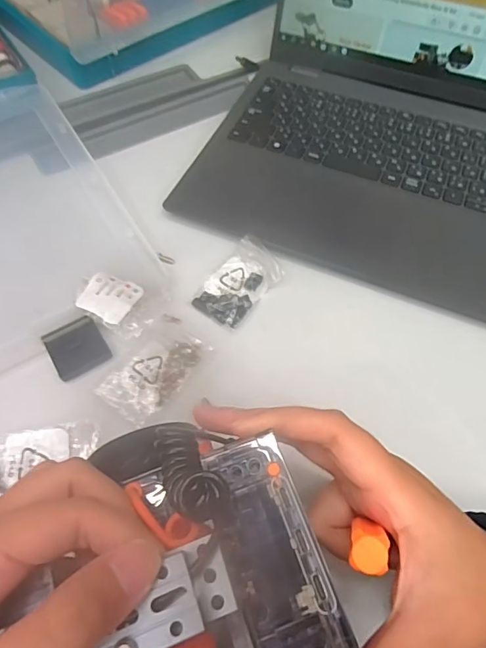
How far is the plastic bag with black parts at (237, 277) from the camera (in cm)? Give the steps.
Edges: (268, 251), (210, 318)
True span ≈ 6.8 cm
Apparent span = √((268 - 210)² + (318 - 251)²) = 89 px
Focal length ≈ 450 px
Distance = focal length · true span / apparent span = 450 · 6.8 / 89 = 34.4 cm
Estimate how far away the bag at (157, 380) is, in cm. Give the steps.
Edges: (116, 411), (192, 337)
True span ≈ 7.3 cm
Apparent span = √((192 - 116)² + (411 - 337)²) = 106 px
Distance = focal length · true span / apparent span = 450 · 7.3 / 106 = 31.0 cm
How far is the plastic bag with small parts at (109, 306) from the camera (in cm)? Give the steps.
Edges: (85, 283), (131, 312)
True span ≈ 4.0 cm
Apparent span = √((131 - 85)² + (312 - 283)²) = 54 px
Distance = focal length · true span / apparent span = 450 · 4.0 / 54 = 33.3 cm
